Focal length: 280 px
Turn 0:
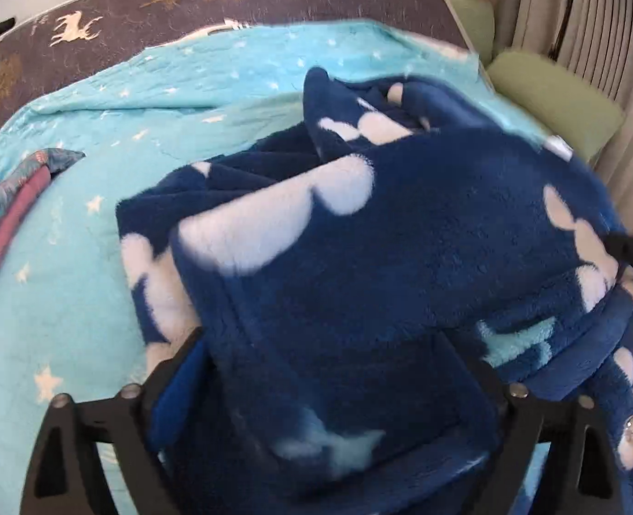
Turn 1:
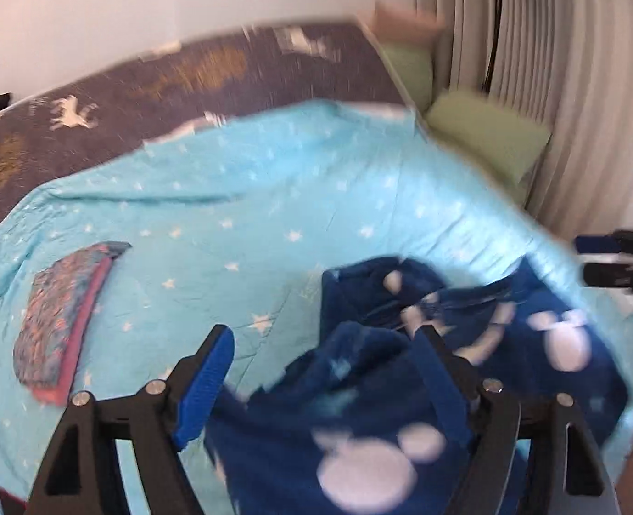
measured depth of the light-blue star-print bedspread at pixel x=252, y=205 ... 47.7 cm
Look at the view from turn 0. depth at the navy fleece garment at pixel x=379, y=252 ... 10.3 cm
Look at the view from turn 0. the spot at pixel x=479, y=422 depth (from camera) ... 6.4 cm
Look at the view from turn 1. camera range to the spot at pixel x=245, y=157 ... 68.0 cm
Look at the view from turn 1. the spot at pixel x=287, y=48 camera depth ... 83.7 cm
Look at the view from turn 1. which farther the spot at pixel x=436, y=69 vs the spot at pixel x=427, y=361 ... the spot at pixel x=436, y=69
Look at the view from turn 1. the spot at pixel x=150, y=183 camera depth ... 59.6 cm
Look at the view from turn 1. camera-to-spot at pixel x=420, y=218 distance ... 48.3 cm
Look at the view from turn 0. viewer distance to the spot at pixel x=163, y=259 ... 11.1 cm
